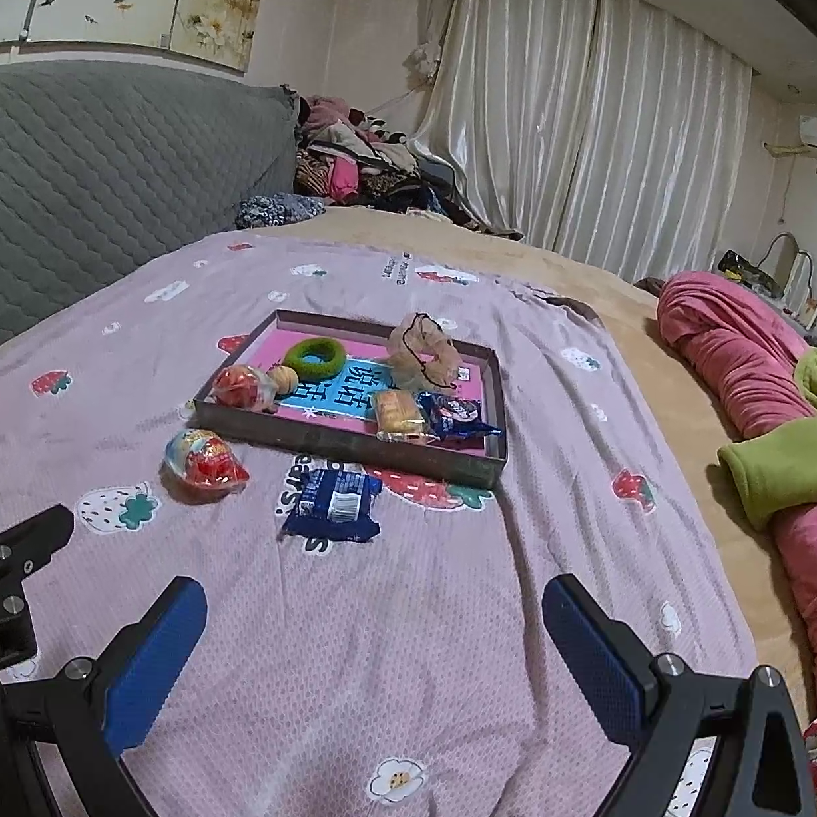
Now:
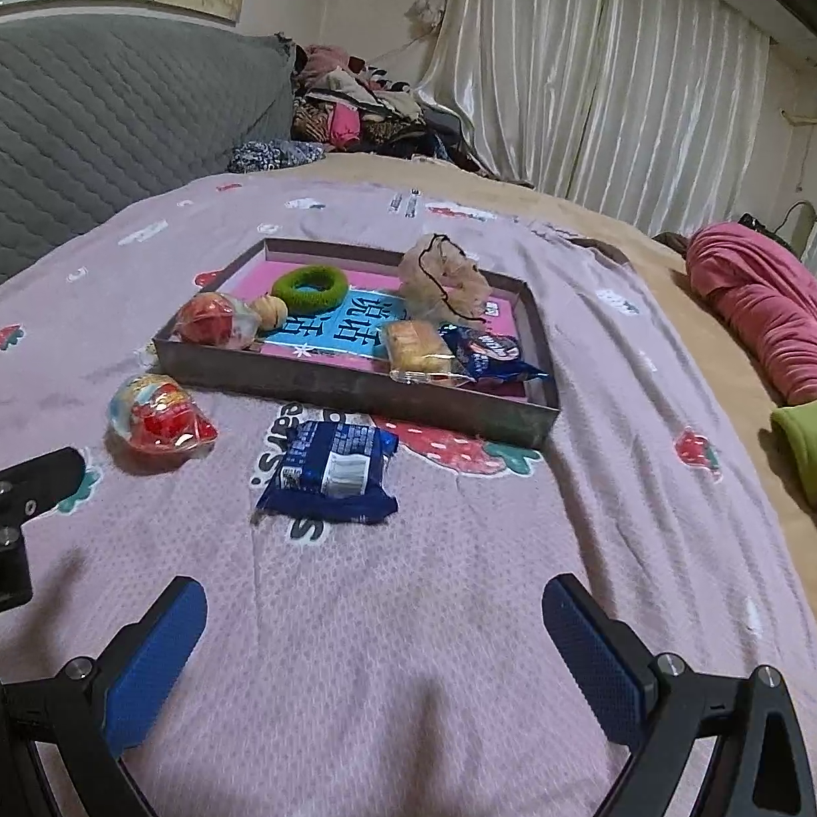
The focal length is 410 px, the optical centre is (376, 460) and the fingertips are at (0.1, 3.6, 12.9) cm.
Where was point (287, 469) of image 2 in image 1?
[303, 503]
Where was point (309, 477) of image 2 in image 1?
[319, 508]
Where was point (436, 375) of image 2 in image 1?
[411, 436]
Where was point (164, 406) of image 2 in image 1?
[212, 455]
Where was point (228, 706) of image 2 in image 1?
[263, 657]
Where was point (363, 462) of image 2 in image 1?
[356, 498]
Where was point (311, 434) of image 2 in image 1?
[319, 479]
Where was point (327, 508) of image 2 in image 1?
[331, 530]
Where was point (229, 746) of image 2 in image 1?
[265, 682]
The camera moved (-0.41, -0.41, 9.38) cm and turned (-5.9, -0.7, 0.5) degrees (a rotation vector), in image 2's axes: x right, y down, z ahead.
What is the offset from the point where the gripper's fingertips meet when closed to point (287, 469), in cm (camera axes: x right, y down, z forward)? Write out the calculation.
Match in image 1: (303, 503)
Lens distortion: small
With the camera's turn undone = (303, 503) rotated by (5.9, 0.7, -0.5) degrees = (309, 461)
Parallax in x = 309 - 287 = 22 px
Pixels from centre = 309 - 376 = -67 px
Depth = (focal length * move right - pixels from centre * move ahead) / parallax = (410 * (-0.41) - (-67) * 9.38) / 22 = (-168.1 - (-628.46)) / 22 = 460.36 / 22 = 20.9 cm
Right of the camera = (x - centre x) * depth / focal length = (287 - 376) * 20.9 / 410 = -4.5 cm
Down from the camera = (y - centre y) * depth / focal length = (469 - 460) * 20.9 / 410 = 0.5 cm
Offset = (right, down, depth) - fingertips = (-4.5, 0.5, 20.9) - (0.1, 3.6, 12.9) = (-4.6, -3.1, 8.0) cm
If I closed now, would that point be between the fingertips? no
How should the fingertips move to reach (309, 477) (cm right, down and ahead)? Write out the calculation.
Match in image 1: (319, 508)
Lens distortion: small
With the camera's turn undone = (319, 508) rotated by (5.9, 0.7, -0.5) degrees = (325, 466)
Parallax in x = 325 - 309 = 16 px
Pixels from centre = 325 - 376 = -51 px
Depth = (focal length * move right - pixels from centre * move ahead) / parallax = (410 * (-0.41) - (-51) * 9.38) / 16 = (-168.1 - (-478.38)) / 16 = 310.28 / 16 = 19.4 cm
Right of the camera = (x - centre x) * depth / focal length = (309 - 376) * 19.4 / 410 = -3.2 cm
Down from the camera = (y - centre y) * depth / focal length = (477 - 460) * 19.4 / 410 = 0.8 cm
Offset = (right, down, depth) - fingertips = (-3.2, 0.8, 19.4) - (0.1, 3.6, 12.9) = (-3.3, -2.8, 6.5) cm
If I closed now, would that point be between the fingertips? no
